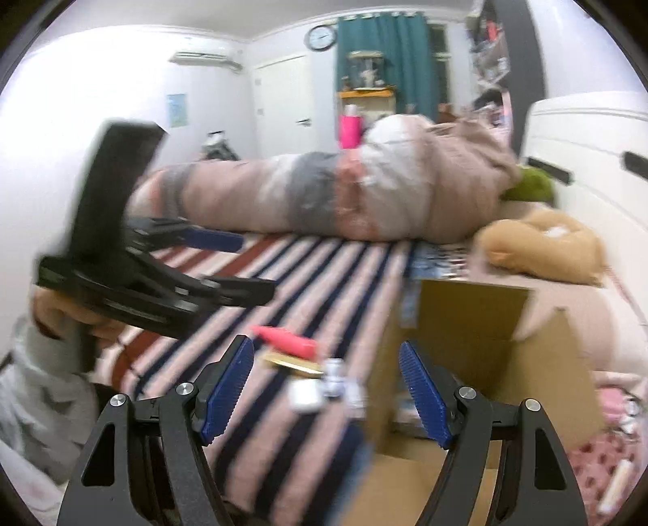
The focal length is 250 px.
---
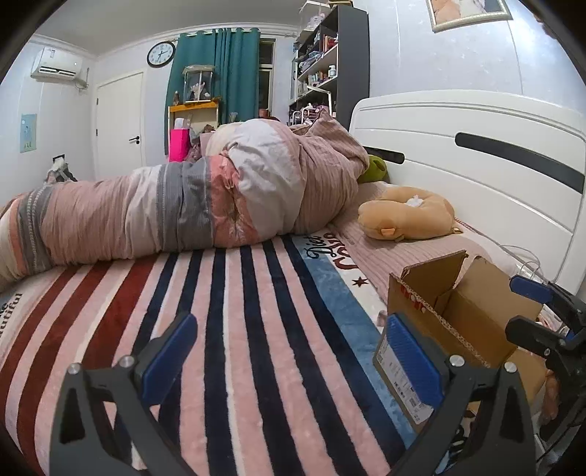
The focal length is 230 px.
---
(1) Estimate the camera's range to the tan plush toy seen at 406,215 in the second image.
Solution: Around 49.9 centimeters.
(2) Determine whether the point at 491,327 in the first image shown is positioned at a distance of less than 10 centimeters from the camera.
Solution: Nope
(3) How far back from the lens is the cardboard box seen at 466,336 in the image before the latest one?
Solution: 24.0 centimeters or so.
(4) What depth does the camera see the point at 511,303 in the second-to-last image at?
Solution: 19.7 centimeters, roughly.
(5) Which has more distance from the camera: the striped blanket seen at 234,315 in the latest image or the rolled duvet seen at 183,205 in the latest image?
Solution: Farther: the rolled duvet
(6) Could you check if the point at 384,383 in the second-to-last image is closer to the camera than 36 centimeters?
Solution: Yep
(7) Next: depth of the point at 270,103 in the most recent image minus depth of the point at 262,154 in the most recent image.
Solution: 198.0 centimeters behind.
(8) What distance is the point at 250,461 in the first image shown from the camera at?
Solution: Around 23.3 centimeters.
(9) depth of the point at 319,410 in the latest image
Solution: Around 23.7 centimeters.
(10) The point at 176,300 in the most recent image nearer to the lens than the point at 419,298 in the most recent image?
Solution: Nope
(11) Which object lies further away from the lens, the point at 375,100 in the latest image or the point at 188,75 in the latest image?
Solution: I'd go with the point at 188,75 in the latest image.
